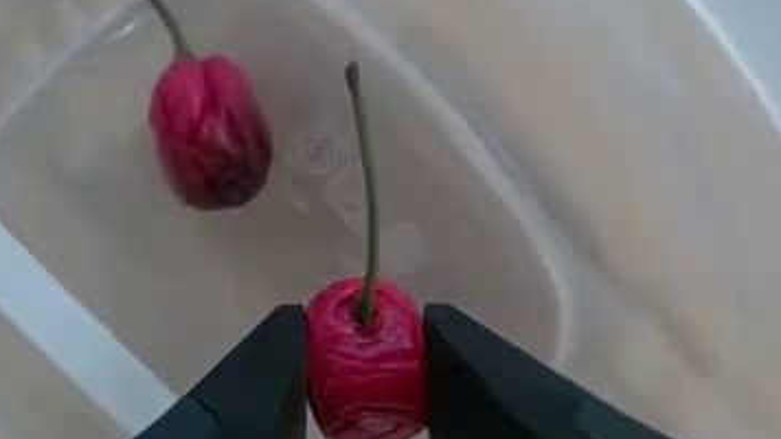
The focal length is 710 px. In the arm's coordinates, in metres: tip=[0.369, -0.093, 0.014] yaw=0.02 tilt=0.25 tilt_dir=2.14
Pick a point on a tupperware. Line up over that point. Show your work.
Tupperware: at (687, 77)
Going straight down, the gripper lands at: (369, 336)
Offset right in the image: about 0.052 m
Offset up in the image: about 0.039 m
Image right, in the arm's axes = (cos(yaw), sin(yaw)) = (cos(0.02), sin(0.02)) = (1.000, 0.020)
Image up, in the arm's axes = (-sin(yaw), cos(yaw)) = (-0.020, 1.000)
Move = offset right * image right + offset up * image up = 0.052 * (1.000, 0.020) + 0.039 * (-0.020, 1.000) = (0.051, 0.040) m
Target = tip + move = (0.369, -0.093) + (0.051, 0.040) = (0.420, -0.053) m
Distance to move = sqrt(0.051^2 + 0.040^2) = 0.065 m
Lined up to begin with (within 0.02 m)? 0.065 >= 0.02, so no
